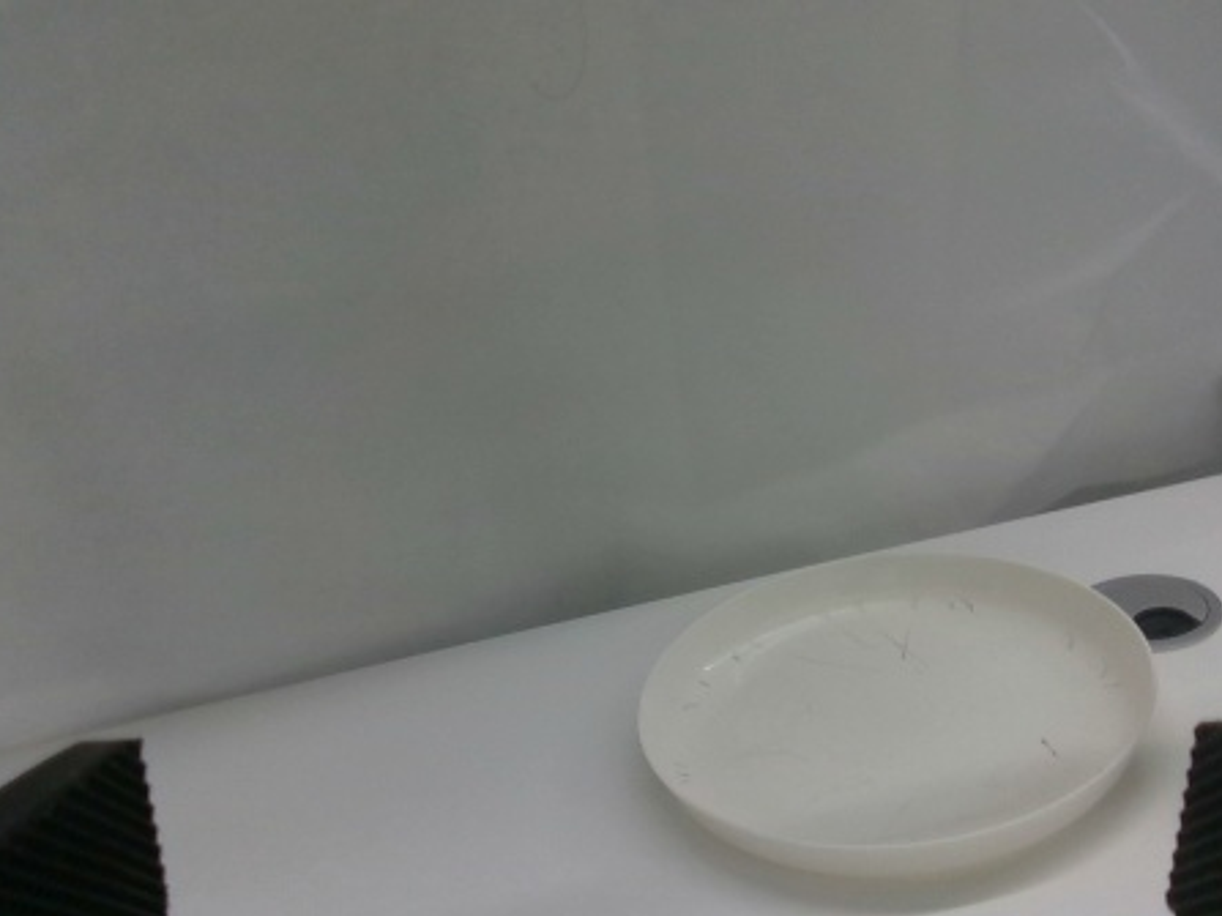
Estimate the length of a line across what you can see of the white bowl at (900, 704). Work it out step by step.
Actual size ≈ 17.6 cm
Opposite edges: (638, 717), (1152, 717)
Size in the image = 1152 − 638 = 514 px
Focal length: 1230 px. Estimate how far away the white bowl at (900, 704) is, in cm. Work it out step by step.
Distance = focal length × actual size ÷ size in the image = 1230 × 17.6 ÷ 514 = 42.1 cm
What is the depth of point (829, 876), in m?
0.39
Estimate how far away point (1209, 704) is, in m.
0.42
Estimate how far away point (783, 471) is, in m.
0.60
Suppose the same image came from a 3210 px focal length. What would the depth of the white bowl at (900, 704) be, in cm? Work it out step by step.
Distance = focal length × actual size ÷ size in the image = 3210 × 17.6 ÷ 514 = 109.9 cm
